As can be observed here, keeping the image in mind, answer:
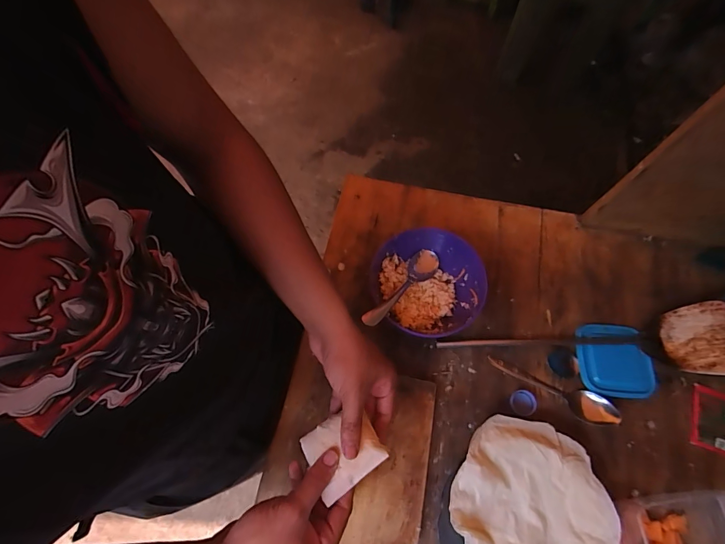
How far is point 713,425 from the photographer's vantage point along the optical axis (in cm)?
47.1

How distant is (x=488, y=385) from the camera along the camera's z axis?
0.51 meters

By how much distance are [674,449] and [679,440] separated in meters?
0.01

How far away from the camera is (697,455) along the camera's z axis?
0.46 meters

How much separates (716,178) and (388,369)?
44.2 cm

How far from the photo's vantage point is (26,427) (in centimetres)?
18.3

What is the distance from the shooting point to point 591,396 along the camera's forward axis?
1.567ft

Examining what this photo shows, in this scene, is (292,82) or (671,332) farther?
(292,82)

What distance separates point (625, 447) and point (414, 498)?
0.28 meters

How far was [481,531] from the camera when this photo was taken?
436 mm

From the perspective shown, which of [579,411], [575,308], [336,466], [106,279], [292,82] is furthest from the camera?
[292,82]

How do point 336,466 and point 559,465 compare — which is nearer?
point 336,466

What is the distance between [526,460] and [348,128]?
184.4 centimetres

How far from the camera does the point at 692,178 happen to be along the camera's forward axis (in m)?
0.43

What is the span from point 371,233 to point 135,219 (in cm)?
40.7

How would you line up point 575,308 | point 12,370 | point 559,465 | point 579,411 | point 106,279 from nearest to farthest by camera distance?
point 12,370, point 106,279, point 559,465, point 579,411, point 575,308

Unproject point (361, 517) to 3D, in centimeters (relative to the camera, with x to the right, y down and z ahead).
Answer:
(-0.2, 29.2, 43.6)

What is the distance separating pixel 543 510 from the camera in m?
0.44

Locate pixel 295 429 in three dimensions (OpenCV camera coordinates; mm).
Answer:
(-89, 209, 487)

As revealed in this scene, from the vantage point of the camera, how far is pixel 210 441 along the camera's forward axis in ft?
1.14

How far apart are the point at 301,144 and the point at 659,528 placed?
1.62m

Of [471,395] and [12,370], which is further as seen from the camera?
[471,395]

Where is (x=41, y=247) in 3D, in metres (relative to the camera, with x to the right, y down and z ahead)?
(-0.146, -0.011, 0.167)
